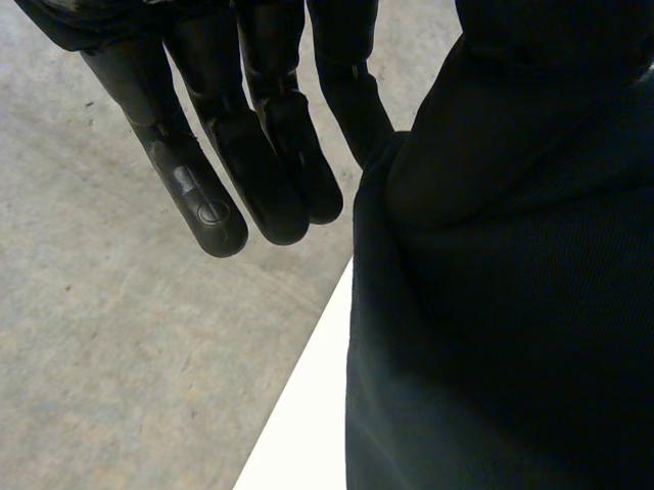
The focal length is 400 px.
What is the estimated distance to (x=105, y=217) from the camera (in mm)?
518

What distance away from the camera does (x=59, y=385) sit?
48.3 centimetres

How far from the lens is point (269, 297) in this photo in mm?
597

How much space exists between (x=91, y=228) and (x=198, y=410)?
0.281 meters

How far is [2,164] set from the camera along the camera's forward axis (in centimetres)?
47.7

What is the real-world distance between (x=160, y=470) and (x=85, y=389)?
0.473 feet

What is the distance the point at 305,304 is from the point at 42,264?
1.139 feet

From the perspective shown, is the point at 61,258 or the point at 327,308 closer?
the point at 61,258

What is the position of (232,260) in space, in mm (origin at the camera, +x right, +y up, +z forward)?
(-138, -18, 580)

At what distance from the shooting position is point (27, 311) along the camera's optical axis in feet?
1.559

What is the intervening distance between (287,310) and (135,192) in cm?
27.0

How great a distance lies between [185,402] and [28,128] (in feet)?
1.320

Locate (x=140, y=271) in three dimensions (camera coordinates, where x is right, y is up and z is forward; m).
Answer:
(-0.248, -0.030, 0.529)

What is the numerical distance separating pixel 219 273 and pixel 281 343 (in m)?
0.140

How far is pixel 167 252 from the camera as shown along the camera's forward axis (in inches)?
21.44

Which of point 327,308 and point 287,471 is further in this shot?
point 327,308

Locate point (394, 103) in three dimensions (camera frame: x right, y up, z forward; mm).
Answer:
(120, 261, 719)

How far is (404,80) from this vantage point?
28.82 inches

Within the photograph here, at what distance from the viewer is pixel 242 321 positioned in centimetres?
57.8

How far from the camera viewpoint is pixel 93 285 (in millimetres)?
506
